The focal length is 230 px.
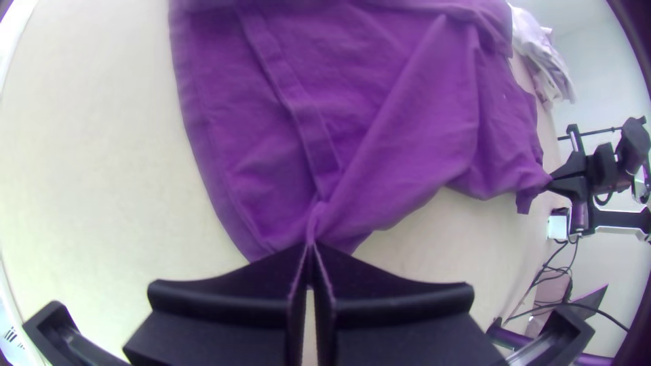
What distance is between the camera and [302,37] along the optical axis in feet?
0.50

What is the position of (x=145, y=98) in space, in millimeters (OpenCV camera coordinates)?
(-112, -61, 123)

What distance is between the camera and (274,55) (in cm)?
14.5

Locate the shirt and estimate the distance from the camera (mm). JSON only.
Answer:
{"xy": [407, 135], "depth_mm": 161}

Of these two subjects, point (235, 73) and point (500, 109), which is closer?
point (235, 73)

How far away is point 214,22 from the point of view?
0.13 metres

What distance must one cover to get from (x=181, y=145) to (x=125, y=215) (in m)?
0.06

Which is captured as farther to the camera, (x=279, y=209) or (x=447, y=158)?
(x=447, y=158)

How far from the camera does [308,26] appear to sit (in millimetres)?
152

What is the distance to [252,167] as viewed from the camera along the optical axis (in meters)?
0.14

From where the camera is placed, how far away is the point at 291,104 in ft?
0.48

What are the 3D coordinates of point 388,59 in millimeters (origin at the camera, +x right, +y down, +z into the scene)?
(66, -108, 167)

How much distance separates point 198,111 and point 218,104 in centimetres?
1.4

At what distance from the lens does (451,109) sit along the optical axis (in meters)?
0.18

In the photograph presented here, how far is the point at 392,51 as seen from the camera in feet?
0.55

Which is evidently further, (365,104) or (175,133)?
(365,104)

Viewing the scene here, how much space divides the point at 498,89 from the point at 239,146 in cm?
30.7
